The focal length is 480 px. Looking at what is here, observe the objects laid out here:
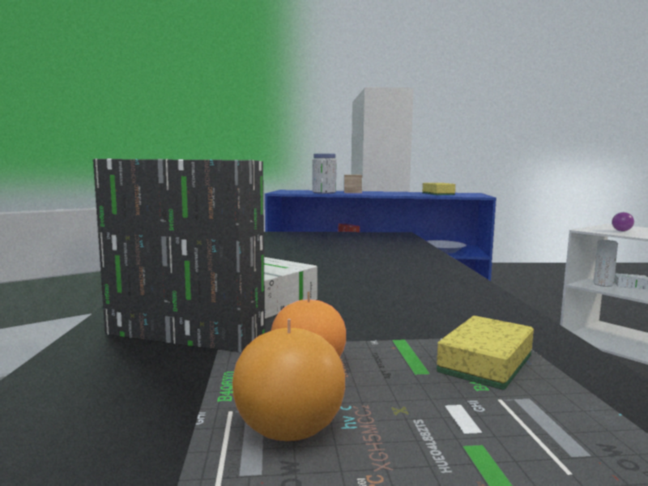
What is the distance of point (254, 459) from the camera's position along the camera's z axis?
12.77 inches

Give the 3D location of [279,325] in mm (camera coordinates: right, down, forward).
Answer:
(-41, 76, 443)

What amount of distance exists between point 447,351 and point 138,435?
27.4cm

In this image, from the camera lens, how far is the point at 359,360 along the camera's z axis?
1.600ft

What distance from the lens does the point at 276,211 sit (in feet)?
5.482

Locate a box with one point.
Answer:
(182, 250)

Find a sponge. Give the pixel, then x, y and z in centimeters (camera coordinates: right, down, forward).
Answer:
(485, 351), at (14.6, 9.8, 43.3)

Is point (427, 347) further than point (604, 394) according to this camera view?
Yes

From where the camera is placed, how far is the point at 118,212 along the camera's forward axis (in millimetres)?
522

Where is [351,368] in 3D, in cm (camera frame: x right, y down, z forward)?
(2.7, 12.3, 46.8)

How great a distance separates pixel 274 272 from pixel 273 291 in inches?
1.41

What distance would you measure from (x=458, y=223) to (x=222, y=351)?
4.342ft

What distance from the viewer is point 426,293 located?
0.743 meters

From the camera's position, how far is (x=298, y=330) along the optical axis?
35.8 cm

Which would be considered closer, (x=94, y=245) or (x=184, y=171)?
(x=184, y=171)

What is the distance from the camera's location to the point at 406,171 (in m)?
2.766

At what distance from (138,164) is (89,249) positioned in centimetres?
138.9

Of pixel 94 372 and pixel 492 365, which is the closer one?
pixel 492 365

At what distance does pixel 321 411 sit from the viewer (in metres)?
0.323
